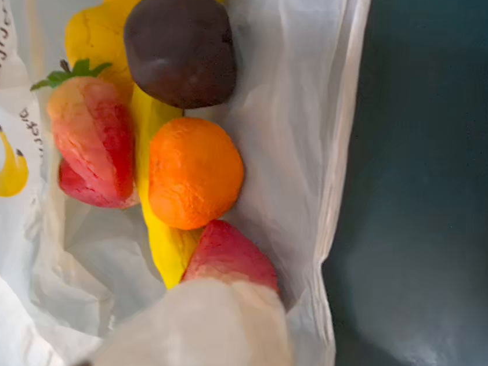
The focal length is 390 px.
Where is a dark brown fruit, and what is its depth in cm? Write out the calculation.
Position in the image: (178, 41)
Edge pixels: (126, 56), (232, 40)
Size in the image = √((232 - 126)² + (56 - 40)²) = 107 px
Actual size ≈ 5.4 cm
Depth = focal length · actual size / size in the image = 390 · 5.4 / 107 = 19.7 cm
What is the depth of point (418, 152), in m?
0.144
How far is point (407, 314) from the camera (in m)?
0.146
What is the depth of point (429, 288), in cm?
14.0
